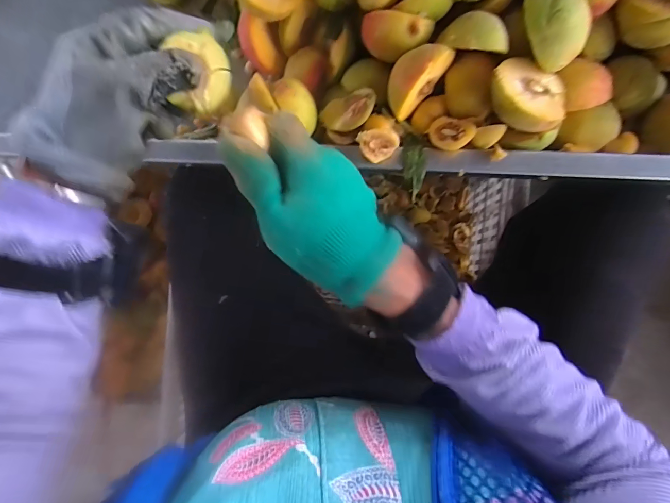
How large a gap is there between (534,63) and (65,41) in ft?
1.118

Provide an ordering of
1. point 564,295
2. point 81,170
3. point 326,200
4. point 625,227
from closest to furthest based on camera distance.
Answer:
point 326,200, point 81,170, point 625,227, point 564,295

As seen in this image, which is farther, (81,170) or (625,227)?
(625,227)

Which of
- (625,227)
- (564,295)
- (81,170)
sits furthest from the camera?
(564,295)

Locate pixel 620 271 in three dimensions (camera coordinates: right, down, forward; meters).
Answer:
(0.269, 0.019, 0.341)

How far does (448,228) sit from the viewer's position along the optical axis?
2.217 feet

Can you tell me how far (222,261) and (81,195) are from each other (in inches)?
6.09

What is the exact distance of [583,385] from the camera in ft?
0.757

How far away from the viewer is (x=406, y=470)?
213mm

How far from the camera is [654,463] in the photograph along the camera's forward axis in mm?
213

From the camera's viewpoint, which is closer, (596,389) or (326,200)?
(326,200)

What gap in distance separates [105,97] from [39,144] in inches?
1.90

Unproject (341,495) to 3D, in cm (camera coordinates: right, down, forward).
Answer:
(0.4, 13.6, 20.2)

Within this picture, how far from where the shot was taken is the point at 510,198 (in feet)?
1.635

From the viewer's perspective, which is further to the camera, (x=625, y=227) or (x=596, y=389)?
(x=625, y=227)

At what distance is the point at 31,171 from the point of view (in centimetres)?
22.5

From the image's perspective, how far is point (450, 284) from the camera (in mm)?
225

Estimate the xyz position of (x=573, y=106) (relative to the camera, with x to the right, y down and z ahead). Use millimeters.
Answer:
(200, -121, 303)

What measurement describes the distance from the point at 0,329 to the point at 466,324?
282 millimetres

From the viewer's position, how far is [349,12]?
0.323 meters

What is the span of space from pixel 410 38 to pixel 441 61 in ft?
0.111

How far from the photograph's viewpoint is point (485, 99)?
31.3cm

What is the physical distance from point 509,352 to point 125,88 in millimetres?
282
